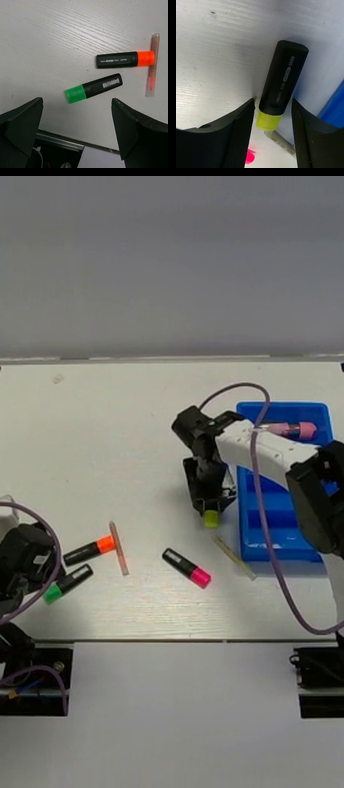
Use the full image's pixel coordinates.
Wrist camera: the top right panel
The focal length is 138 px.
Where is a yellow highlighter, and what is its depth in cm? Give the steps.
Position in the image: (280, 80)
Edge pixels: (265, 81), (293, 91)
Size in pixels = √((293 - 265)² + (91 - 81)²) = 30 px
Physical size ≈ 2.5 cm
Depth = focal length × physical size / size in pixels = 138 × 2.5 / 30 = 11.5 cm
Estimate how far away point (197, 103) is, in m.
0.152
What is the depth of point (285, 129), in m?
0.190
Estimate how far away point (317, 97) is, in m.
0.145
